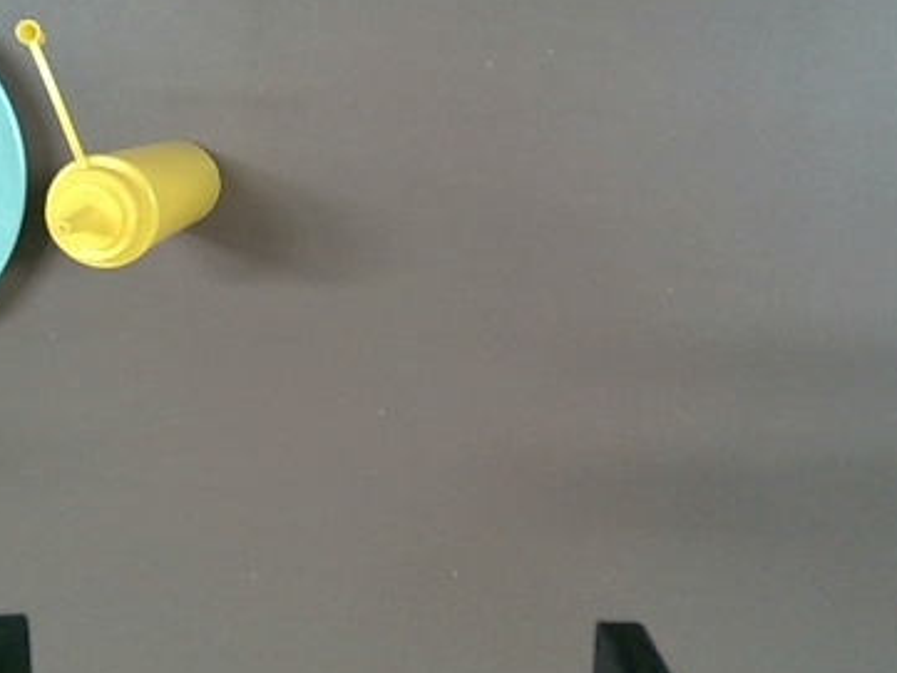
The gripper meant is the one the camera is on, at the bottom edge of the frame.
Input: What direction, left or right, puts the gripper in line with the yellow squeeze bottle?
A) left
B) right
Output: A
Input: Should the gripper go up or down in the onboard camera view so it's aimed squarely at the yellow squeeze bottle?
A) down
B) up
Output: B
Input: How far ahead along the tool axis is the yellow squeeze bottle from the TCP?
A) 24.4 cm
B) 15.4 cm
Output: A
